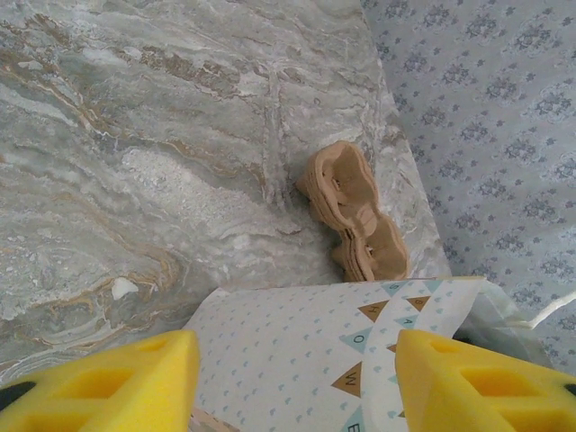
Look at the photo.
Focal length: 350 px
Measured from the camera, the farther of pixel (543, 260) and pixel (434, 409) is pixel (543, 260).
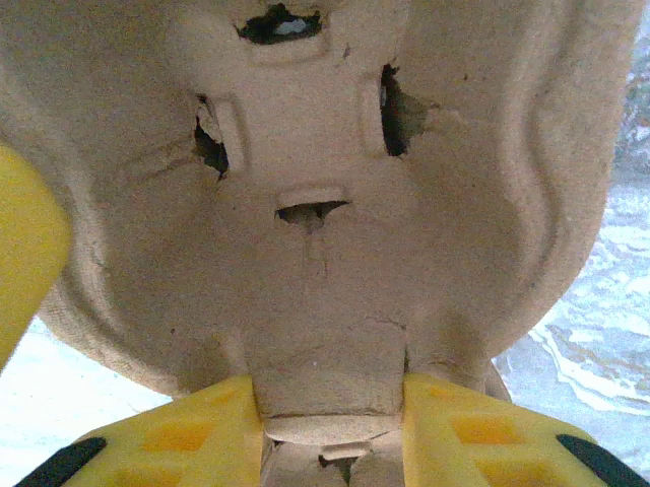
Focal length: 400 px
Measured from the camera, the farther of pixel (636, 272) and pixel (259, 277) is pixel (636, 272).
